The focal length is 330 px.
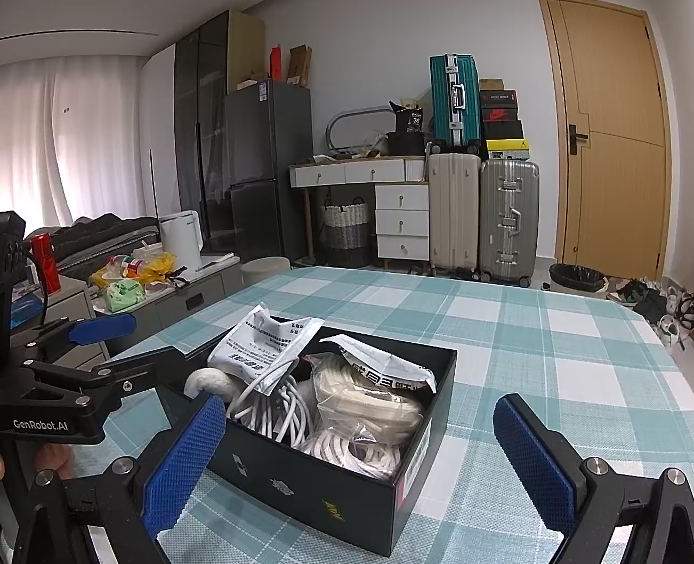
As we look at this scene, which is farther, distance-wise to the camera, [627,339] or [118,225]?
[118,225]

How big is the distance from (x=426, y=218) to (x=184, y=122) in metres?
2.388

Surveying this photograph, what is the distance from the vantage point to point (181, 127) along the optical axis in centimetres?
257.1

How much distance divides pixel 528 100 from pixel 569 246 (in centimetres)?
106.1

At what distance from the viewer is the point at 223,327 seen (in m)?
0.428

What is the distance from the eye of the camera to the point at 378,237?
6.838ft

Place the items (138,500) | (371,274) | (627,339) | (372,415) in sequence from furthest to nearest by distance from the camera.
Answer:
(371,274)
(627,339)
(372,415)
(138,500)

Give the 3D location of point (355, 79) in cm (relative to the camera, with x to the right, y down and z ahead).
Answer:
(4.8, -158.0, 220.0)

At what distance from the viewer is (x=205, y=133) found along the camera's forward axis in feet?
8.146

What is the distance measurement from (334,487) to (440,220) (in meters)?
1.873

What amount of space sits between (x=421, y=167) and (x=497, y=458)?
6.160 feet

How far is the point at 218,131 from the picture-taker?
2.408 metres

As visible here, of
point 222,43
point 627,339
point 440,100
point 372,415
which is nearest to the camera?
point 372,415

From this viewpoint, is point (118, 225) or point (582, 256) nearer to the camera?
point (118, 225)

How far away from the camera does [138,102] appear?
2.747 m

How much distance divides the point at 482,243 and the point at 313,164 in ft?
3.981

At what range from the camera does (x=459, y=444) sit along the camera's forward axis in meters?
0.211

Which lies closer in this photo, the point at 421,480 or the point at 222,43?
the point at 421,480

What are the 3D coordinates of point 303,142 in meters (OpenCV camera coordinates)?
(-0.349, -1.113, 2.420)

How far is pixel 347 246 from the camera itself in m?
2.196

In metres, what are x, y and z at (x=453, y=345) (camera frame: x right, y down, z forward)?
(0.119, 0.071, 0.350)

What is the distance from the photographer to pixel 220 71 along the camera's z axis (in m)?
2.198

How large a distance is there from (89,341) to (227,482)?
0.150 meters
